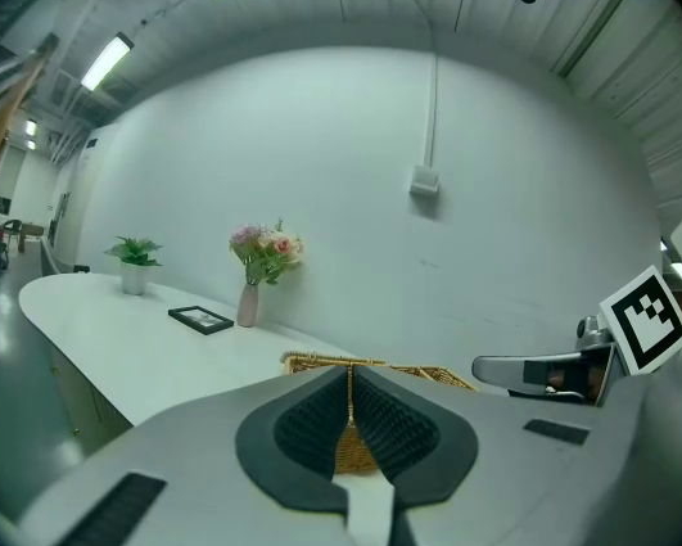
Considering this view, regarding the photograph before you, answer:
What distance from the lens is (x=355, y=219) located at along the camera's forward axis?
65.3 centimetres

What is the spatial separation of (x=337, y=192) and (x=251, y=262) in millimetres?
381

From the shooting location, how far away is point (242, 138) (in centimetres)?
76.3

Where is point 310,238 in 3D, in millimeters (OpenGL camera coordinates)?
(-108, 122, -673)

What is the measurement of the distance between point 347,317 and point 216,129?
115.8 centimetres

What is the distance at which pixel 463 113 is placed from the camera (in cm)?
61.1

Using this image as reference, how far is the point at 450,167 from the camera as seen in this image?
612mm

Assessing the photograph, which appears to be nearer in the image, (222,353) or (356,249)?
(222,353)

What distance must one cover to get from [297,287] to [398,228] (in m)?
0.40

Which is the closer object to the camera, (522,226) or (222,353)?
(222,353)

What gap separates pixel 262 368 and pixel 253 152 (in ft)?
2.78

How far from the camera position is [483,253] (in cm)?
58.0

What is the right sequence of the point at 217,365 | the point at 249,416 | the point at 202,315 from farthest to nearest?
the point at 202,315, the point at 217,365, the point at 249,416

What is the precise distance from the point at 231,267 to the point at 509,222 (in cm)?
107.4

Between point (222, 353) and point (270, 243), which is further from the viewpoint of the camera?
point (270, 243)

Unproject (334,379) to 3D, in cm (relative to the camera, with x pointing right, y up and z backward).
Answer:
(-0.4, -5.5, -9.3)

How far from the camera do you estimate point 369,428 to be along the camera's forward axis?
8.6 centimetres

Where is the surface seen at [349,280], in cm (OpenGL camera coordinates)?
(3.0, -2.6, -64.3)

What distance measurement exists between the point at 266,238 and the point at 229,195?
404mm

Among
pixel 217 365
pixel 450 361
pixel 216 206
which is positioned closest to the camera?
pixel 217 365

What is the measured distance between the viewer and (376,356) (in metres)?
0.61

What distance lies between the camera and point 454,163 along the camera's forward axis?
61.0 cm

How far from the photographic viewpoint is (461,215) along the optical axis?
23.56 inches
